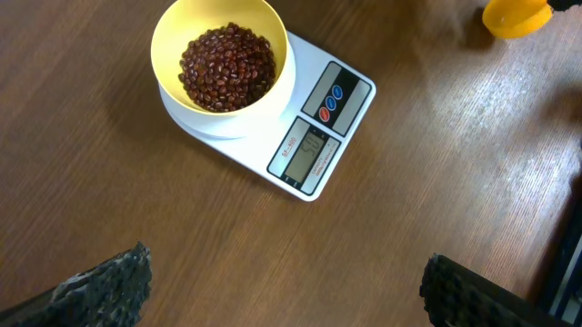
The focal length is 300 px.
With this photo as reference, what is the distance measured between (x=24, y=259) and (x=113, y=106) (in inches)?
7.35

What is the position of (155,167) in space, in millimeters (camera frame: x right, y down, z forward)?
(-150, 4, 327)

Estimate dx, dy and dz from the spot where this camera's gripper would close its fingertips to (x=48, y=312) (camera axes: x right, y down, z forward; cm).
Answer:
(-4.7, -0.4, -3.7)

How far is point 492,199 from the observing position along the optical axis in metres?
0.329

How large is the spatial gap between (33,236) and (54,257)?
0.033m

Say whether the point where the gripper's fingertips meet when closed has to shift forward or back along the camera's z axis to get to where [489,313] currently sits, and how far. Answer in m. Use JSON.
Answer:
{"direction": "back", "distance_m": 0.027}

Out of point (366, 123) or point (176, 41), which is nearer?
point (176, 41)

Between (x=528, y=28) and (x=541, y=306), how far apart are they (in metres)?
0.296

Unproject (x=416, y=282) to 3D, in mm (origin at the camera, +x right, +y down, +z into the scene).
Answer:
(135, 127, 316)

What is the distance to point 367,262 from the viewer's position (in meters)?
0.317

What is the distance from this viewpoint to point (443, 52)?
13.88 inches

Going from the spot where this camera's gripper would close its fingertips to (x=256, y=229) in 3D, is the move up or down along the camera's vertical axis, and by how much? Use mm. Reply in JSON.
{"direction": "down", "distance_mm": 37}

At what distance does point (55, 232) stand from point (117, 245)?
0.226 feet

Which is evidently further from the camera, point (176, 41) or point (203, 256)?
point (203, 256)

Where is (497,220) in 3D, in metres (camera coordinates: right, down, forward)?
(0.230, 0.063, 0.326)

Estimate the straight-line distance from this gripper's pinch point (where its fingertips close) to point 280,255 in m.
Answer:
0.230

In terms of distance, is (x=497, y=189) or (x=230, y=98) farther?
(x=497, y=189)

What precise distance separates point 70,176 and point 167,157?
109 millimetres

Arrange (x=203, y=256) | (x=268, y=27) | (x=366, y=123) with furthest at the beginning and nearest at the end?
1. (x=366, y=123)
2. (x=203, y=256)
3. (x=268, y=27)

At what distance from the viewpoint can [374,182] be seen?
329 mm

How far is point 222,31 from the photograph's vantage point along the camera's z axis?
300mm

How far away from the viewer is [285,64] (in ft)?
0.839

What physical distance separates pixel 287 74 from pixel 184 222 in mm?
194

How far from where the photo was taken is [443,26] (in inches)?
14.07

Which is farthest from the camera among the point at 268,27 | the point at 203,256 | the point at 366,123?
the point at 366,123

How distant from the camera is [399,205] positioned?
1.071ft

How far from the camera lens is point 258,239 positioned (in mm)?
318
